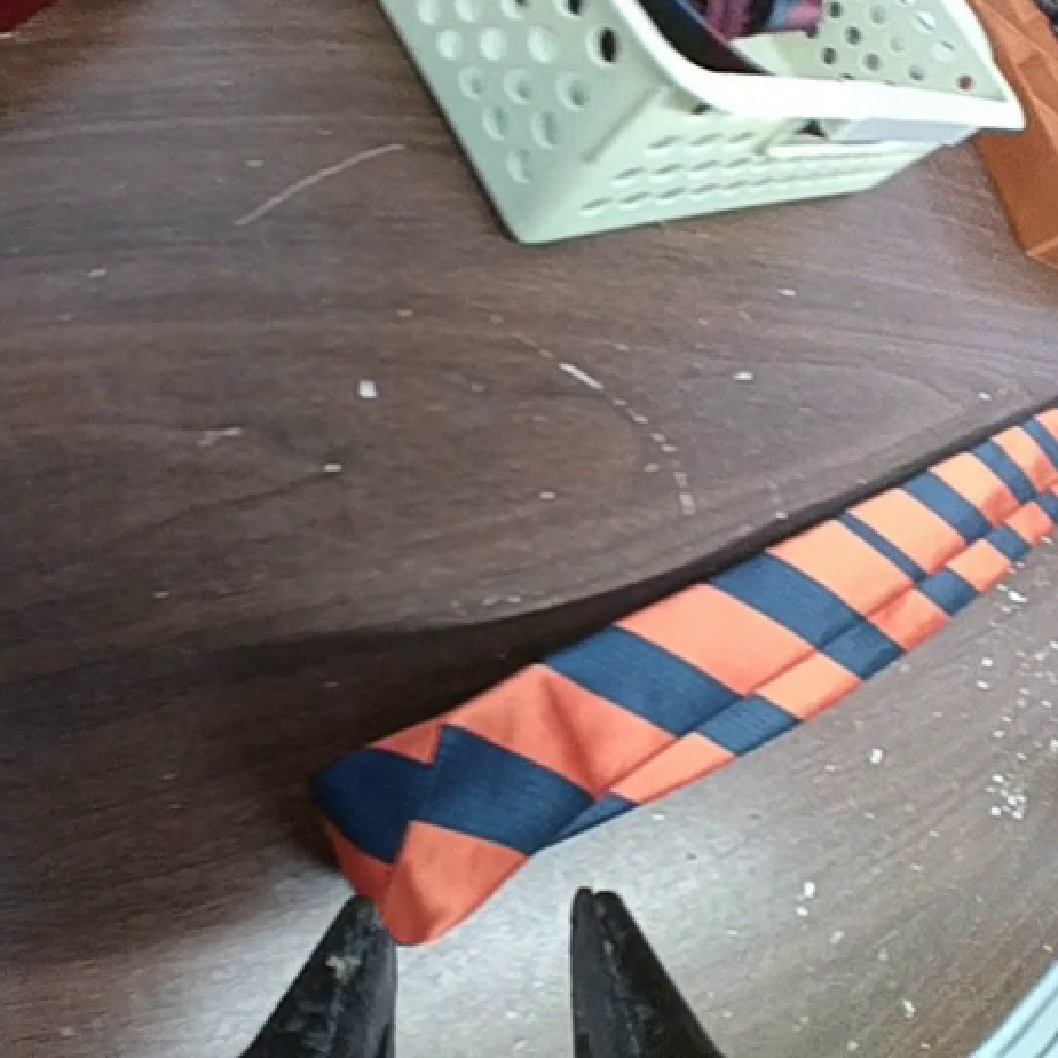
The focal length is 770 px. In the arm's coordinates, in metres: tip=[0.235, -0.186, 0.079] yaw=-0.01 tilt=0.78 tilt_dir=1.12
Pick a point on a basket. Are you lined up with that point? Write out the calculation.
Basket: pixel (587, 129)
Spot straight below the gripper: (385, 862)
Error right in the picture ≈ 0.032 m
Error up in the picture ≈ 0.154 m
Picture right, in the arm's axes = (cos(yaw), sin(yaw)) = (cos(-0.01), sin(-0.01)) = (1.000, -0.010)
Picture up, in the arm's axes = (-sin(yaw), cos(yaw)) = (0.010, 1.000)
Move = error right * picture right + error up * picture up = 0.032 * (1.000, -0.010) + 0.154 * (0.010, 1.000) = (0.034, 0.154) m
Goal = tip + move = (0.235, -0.186) + (0.034, 0.154) = (0.269, -0.032) m
Distance to move = sqrt(0.034^2 + 0.154^2) = 0.158 m
Lined up (within 0.02 m)? 0.158 >= 0.02, so no
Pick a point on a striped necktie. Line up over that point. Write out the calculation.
Striped necktie: pixel (699, 678)
Spot straight below the gripper: (385, 862)
Error right in the picture ≈ 0.085 m
Error up in the picture ≈ 0.037 m
Picture right, in the arm's axes = (cos(yaw), sin(yaw)) = (cos(-0.01), sin(-0.01)) = (1.000, -0.010)
Picture up, in the arm's axes = (-sin(yaw), cos(yaw)) = (0.010, 1.000)
Move = error right * picture right + error up * picture up = 0.085 * (1.000, -0.010) + 0.037 * (0.010, 1.000) = (0.085, 0.036) m
Goal = tip + move = (0.235, -0.186) + (0.085, 0.036) = (0.320, -0.150) m
Distance to move = sqrt(0.085^2 + 0.036^2) = 0.092 m
Lined up before moving (within 0.02 m)? 0.092 >= 0.02, so no
